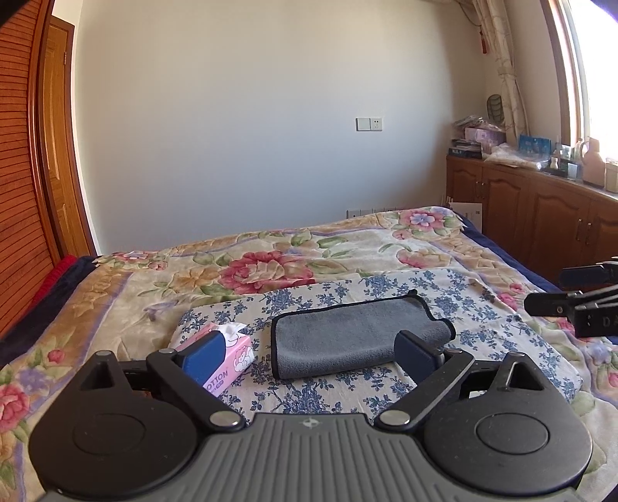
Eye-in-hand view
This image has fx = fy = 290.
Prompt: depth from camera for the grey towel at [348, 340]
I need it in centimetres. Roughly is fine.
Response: 45 centimetres

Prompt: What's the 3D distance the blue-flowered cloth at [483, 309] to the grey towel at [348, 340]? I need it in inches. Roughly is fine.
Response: 11 inches

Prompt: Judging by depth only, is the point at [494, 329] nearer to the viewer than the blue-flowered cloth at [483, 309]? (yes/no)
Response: yes

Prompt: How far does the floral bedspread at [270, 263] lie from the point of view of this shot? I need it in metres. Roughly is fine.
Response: 0.83 metres

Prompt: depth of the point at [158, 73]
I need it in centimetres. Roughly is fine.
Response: 122 centimetres

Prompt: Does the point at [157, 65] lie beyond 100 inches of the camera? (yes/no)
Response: no

